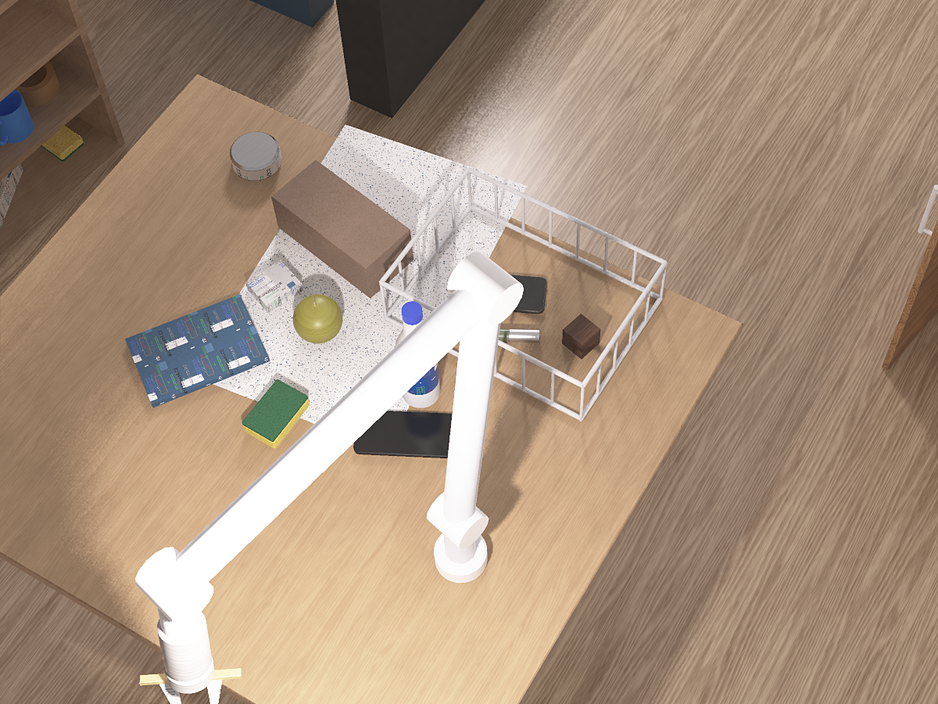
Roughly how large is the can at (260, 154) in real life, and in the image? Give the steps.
Real size ≈ 8.3 cm
Opposite edges: (231, 162), (279, 150)
Apparent size = √((279 − 231)² + (162 − 150)²) = 49 px
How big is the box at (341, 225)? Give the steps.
Real size ≈ 22.4 cm
Opposite edges: (286, 183), (391, 264)
Apparent size = √((391 − 286)² + (264 − 183)²) = 133 px
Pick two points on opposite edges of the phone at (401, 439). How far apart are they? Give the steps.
Real size ≈ 7.3 cm
Opposite edges: (401, 456), (403, 411)
Apparent size = √((403 − 401)² + (456 − 411)²) = 45 px
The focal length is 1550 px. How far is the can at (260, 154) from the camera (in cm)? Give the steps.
Distance = focal length × real size ÷ apparent size = 1550 × 8.3 ÷ 49 = 262.6 cm
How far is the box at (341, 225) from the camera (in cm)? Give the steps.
Distance = focal length × real size ÷ apparent size = 1550 × 22.4 ÷ 133 = 261.1 cm
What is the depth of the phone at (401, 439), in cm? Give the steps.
Distance = focal length × real size ÷ apparent size = 1550 × 7.3 ÷ 45 = 251.4 cm
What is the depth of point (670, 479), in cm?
311.7
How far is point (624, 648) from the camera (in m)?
2.933
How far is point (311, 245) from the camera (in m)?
2.527
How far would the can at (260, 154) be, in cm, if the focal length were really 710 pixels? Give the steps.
Distance = focal length × real size ÷ apparent size = 710 × 8.3 ÷ 49 = 120.3 cm
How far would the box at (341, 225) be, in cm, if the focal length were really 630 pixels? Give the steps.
Distance = focal length × real size ÷ apparent size = 630 × 22.4 ÷ 133 = 106.1 cm
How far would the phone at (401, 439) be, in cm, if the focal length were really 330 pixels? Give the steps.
Distance = focal length × real size ÷ apparent size = 330 × 7.3 ÷ 45 = 53.5 cm
